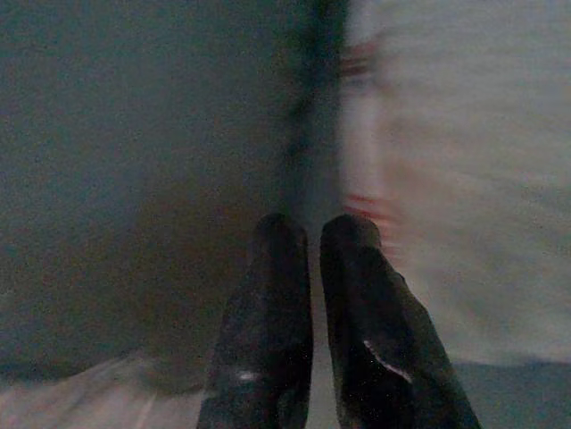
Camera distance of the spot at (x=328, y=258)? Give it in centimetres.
Looks like 8.7 centimetres.
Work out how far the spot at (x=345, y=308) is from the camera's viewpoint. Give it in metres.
The spot at (x=345, y=308) sits about 0.066 metres away.
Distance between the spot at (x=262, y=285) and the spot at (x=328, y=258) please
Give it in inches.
Around 1.0 inches, point to point.
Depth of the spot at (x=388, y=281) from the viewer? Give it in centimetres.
6.7 centimetres or so.
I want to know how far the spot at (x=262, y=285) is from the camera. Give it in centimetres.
Close to 6.7 centimetres.
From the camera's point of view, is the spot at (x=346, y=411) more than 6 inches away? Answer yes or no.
No.
